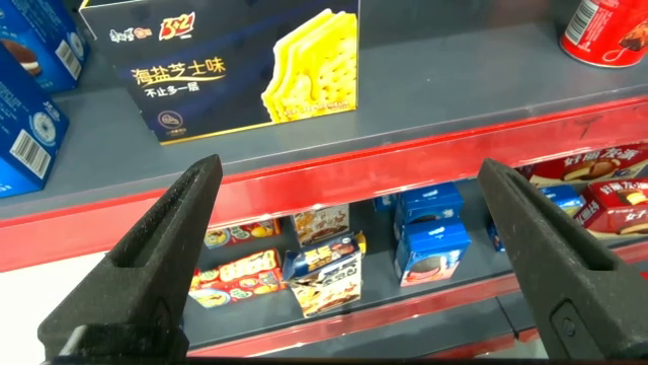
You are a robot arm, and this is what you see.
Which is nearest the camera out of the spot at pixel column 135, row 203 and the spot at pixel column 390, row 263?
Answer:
the spot at pixel column 135, row 203
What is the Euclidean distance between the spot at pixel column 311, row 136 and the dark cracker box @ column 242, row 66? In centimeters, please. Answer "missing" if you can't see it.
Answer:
6.9 centimetres
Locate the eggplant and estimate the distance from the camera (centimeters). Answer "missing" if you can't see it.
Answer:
missing
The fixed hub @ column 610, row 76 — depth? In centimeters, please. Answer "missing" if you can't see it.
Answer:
missing
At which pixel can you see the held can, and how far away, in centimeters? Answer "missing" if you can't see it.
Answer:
missing
